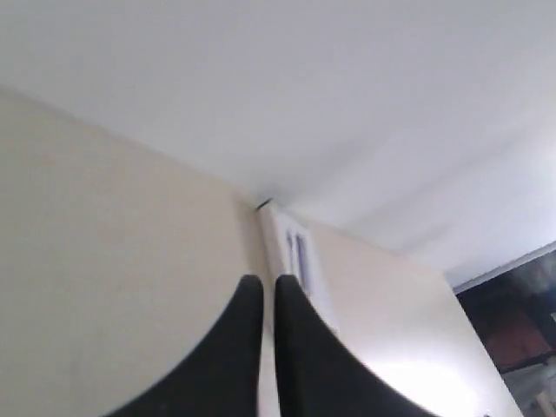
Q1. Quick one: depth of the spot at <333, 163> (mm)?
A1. 598 mm

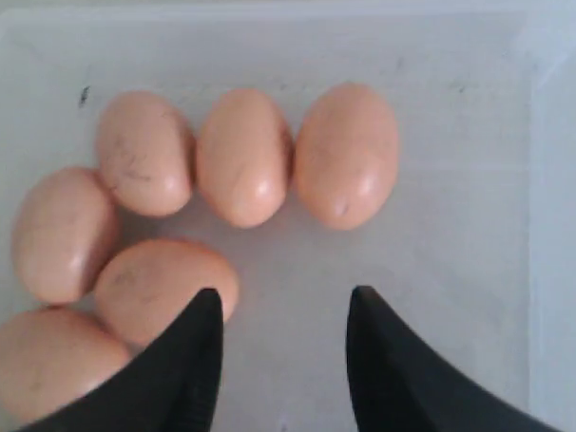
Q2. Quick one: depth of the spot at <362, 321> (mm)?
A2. 103 mm

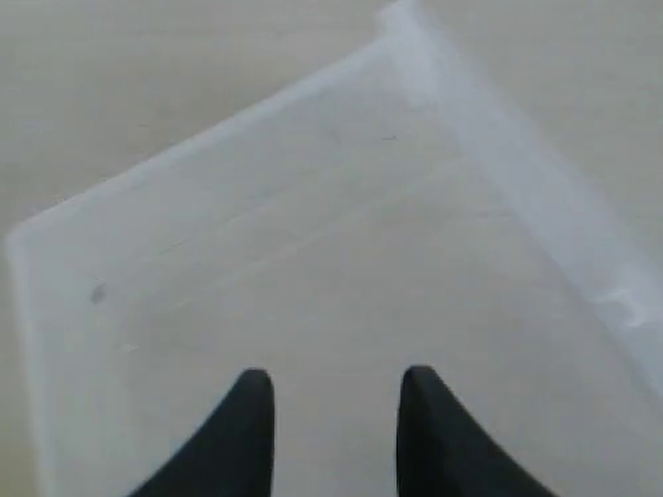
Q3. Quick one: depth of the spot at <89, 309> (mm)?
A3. 371 mm

